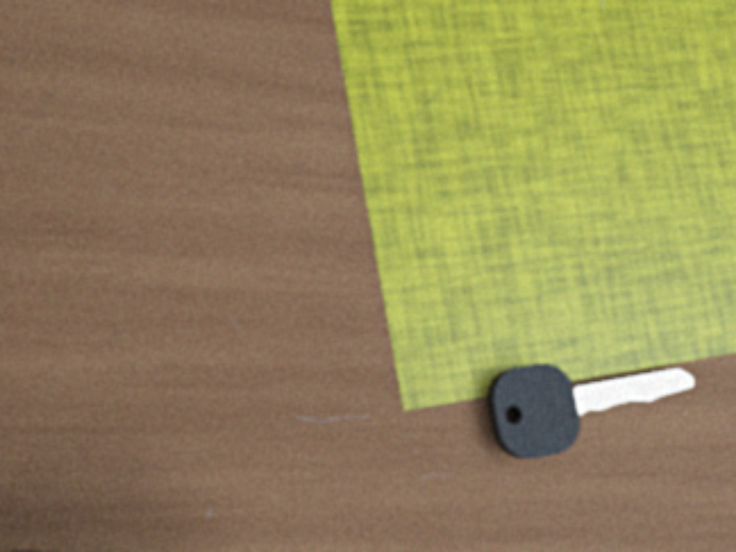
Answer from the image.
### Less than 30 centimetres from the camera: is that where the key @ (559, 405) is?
yes

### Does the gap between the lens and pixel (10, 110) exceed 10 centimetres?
yes

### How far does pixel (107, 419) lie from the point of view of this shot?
14.8 centimetres

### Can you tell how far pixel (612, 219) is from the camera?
19.4 centimetres

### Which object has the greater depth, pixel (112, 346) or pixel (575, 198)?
pixel (575, 198)

